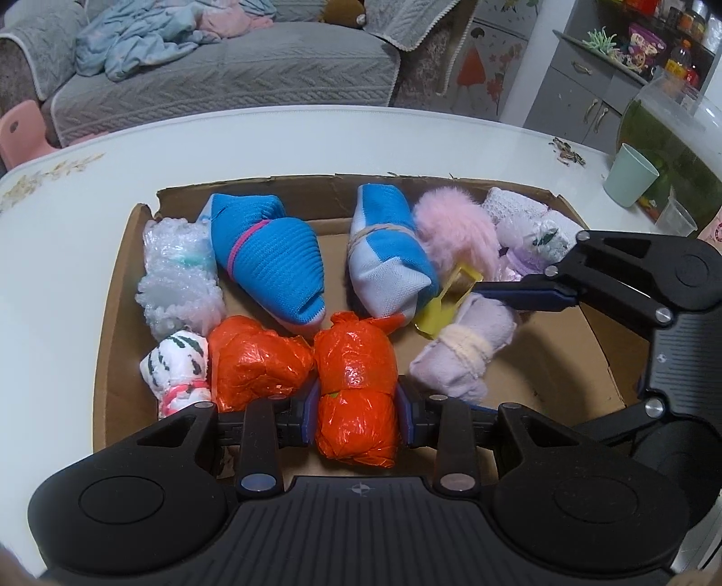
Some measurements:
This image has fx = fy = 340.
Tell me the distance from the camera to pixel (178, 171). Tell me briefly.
The z-distance from the camera to pixel (178, 171) is 264 mm.
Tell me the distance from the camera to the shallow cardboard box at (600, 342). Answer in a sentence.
The z-distance from the camera to the shallow cardboard box at (600, 342) is 219 mm.
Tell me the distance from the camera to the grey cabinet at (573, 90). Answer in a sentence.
The z-distance from the camera to the grey cabinet at (573, 90) is 973 mm.
